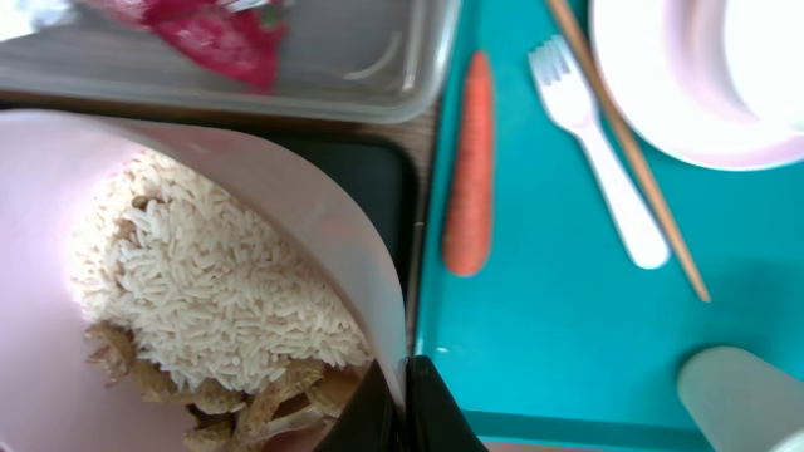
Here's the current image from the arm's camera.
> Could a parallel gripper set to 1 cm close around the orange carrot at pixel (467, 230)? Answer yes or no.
No.
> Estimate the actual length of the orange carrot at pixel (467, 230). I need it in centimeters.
12.9 cm.
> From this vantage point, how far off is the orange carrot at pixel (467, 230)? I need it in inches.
9.4 in.
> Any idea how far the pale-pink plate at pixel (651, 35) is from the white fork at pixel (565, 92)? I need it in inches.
2.1 in.
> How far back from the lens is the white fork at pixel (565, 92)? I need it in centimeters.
23.3 cm.
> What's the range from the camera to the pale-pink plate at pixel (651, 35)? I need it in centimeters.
22.3 cm.
